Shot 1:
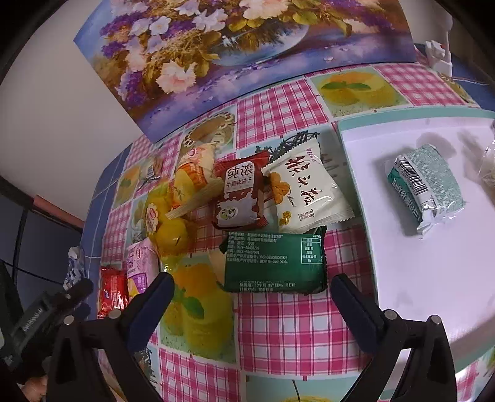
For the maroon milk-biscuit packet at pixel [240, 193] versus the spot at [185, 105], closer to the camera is the maroon milk-biscuit packet at pixel [240, 193].
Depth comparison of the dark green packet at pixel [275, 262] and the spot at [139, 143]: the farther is the spot at [139, 143].
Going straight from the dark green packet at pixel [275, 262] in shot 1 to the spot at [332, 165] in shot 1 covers 11.2 cm.
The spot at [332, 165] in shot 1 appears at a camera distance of 16.9 cm.
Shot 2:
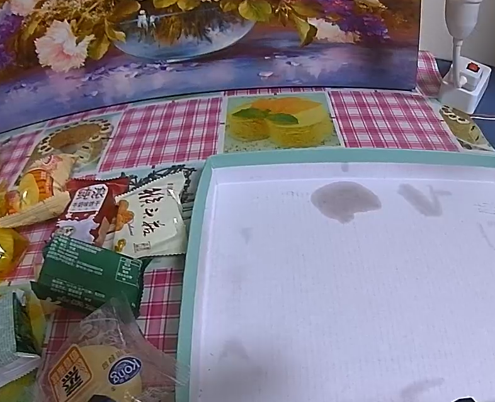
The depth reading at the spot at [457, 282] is 24.9 cm.
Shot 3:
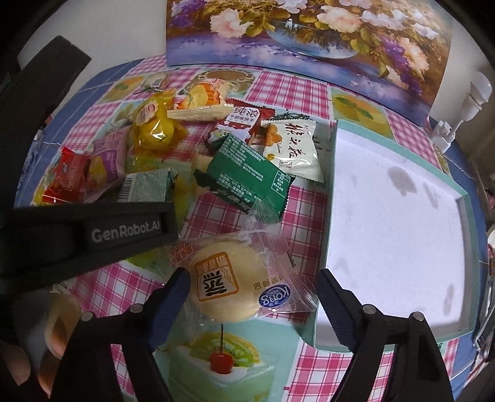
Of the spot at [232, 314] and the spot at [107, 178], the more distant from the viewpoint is the spot at [107, 178].
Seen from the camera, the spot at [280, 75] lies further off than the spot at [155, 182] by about 12.0 cm.
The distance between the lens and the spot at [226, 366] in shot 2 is 22.3 cm.
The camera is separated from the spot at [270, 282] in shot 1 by 11.9 cm.
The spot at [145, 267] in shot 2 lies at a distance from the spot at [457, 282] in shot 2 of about 22.8 cm.
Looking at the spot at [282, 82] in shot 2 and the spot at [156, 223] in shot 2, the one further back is the spot at [282, 82] in shot 2.
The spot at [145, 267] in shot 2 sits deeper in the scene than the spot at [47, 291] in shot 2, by 4.4 cm.
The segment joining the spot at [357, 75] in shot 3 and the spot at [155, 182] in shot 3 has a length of 38.0 cm.
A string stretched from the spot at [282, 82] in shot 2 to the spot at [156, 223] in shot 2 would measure 25.6 cm.
